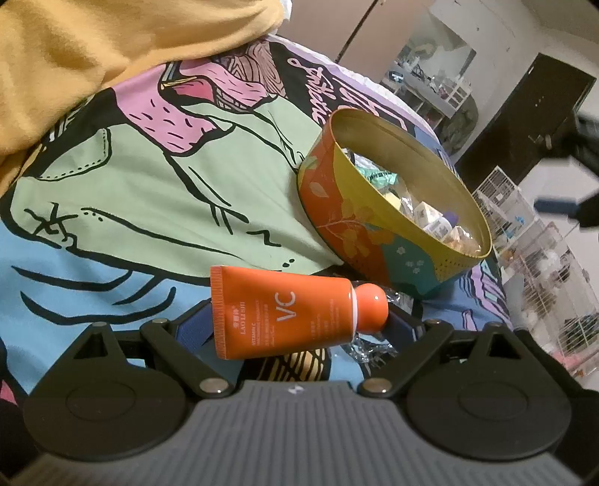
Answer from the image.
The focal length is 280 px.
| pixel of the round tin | (x=359, y=231) |
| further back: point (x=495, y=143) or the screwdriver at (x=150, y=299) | not in view |
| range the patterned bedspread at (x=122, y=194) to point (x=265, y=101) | 11.2 inches |
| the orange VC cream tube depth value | 4.6 inches |
